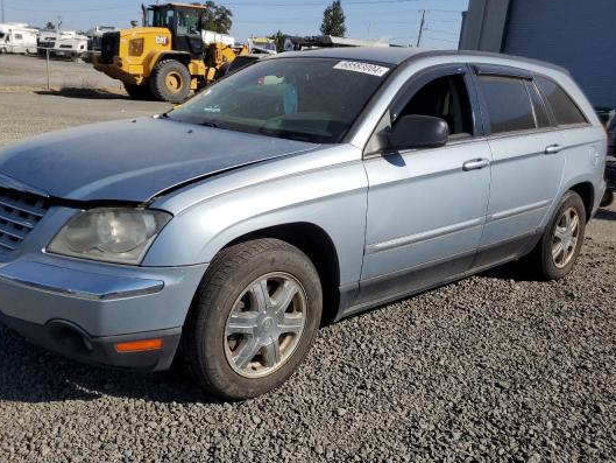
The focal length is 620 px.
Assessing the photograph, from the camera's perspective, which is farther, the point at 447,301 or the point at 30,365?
the point at 447,301

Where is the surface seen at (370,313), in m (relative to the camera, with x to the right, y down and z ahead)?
(0.41, 0.54, 4.12)

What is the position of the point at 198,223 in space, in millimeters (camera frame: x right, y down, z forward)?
(-452, -34, 2561)

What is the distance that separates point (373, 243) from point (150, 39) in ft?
58.7

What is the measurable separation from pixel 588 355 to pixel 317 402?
1.78 metres

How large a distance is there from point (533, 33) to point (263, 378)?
16.3m

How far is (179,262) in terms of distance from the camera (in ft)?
8.31

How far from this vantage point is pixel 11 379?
9.77 feet

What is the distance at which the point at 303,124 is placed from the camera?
11.4 ft

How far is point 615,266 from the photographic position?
5.63 metres

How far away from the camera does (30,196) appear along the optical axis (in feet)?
8.96

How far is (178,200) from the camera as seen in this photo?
2.56m

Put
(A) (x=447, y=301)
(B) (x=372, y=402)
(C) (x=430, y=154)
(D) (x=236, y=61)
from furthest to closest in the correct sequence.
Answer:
(D) (x=236, y=61)
(A) (x=447, y=301)
(C) (x=430, y=154)
(B) (x=372, y=402)

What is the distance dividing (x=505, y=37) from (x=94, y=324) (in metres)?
17.3

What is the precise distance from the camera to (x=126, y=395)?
2.94 metres

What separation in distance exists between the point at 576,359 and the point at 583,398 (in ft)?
1.53

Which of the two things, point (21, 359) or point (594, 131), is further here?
point (594, 131)

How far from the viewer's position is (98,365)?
103 inches

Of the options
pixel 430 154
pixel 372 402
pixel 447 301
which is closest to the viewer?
pixel 372 402

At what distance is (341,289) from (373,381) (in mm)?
496

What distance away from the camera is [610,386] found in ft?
11.1

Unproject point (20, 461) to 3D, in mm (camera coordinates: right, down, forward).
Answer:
(-1128, 899, 2415)

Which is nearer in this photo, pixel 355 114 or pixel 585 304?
pixel 355 114
